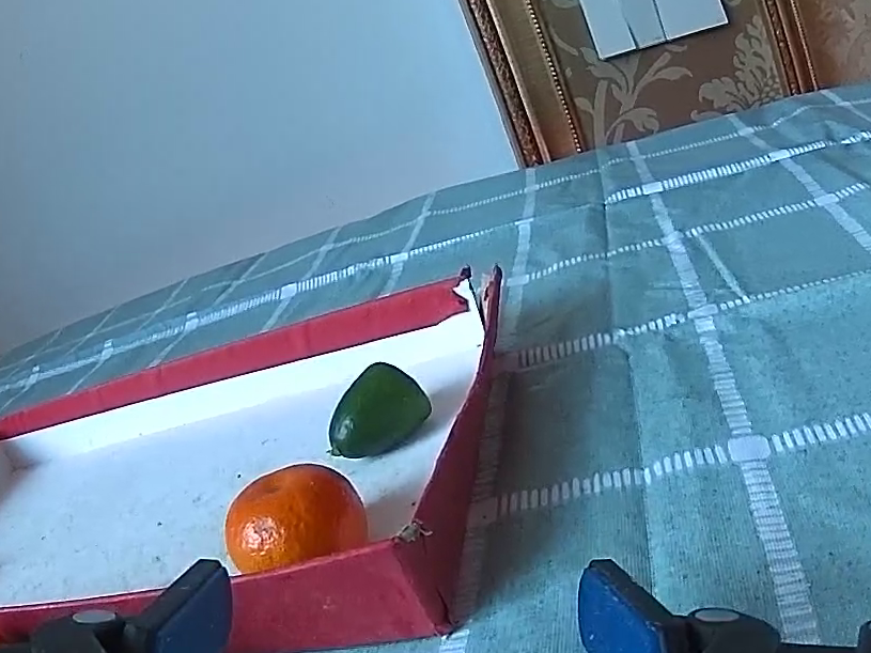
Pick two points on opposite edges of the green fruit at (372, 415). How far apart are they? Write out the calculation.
Real span ≈ 2.9 cm
Opposite edges: (346, 391), (402, 442)
Apparent span = √((402 - 346)² + (442 - 391)²) = 76 px
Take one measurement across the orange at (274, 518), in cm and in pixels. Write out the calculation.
Real span ≈ 4.3 cm
Opposite edges: (225, 531), (360, 498)
Apparent span = √((360 - 225)² + (531 - 498)²) = 139 px
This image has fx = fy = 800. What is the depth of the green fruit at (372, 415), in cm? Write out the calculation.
Depth = focal length × real span / apparent span = 800 × 2.9 / 76 = 30.5 cm
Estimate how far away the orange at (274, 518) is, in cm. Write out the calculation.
Depth = focal length × real span / apparent span = 800 × 4.3 / 139 = 24.7 cm
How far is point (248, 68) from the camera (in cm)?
87.9
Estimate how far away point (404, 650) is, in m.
0.209
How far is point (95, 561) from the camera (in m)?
0.313
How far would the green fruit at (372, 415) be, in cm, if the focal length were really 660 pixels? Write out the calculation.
Depth = focal length × real span / apparent span = 660 × 2.9 / 76 = 25.2 cm
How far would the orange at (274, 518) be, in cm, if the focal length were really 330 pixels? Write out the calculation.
Depth = focal length × real span / apparent span = 330 × 4.3 / 139 = 10.2 cm
